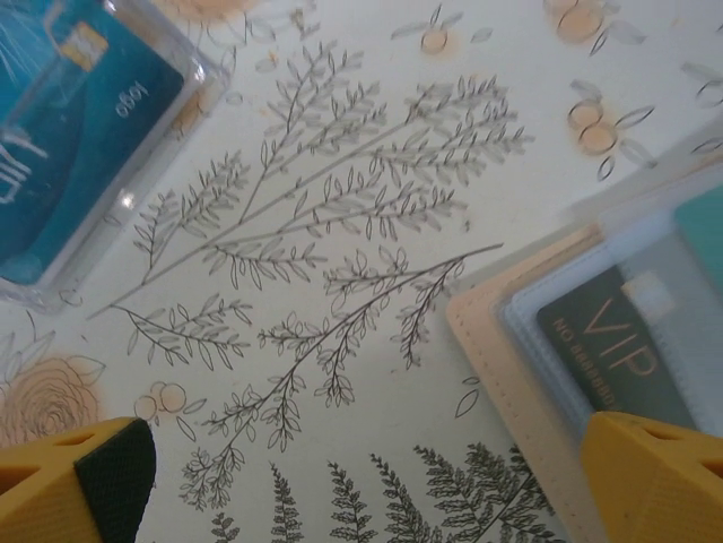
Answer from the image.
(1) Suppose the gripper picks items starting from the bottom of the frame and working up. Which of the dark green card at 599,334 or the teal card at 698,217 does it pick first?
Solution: the dark green card
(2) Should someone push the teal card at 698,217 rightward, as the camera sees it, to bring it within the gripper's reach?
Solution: no
